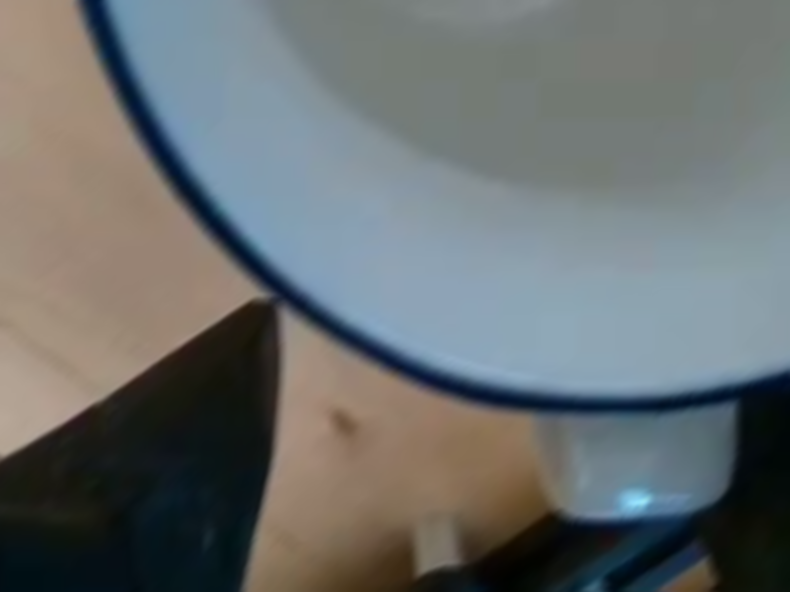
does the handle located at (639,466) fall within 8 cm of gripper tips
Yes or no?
yes
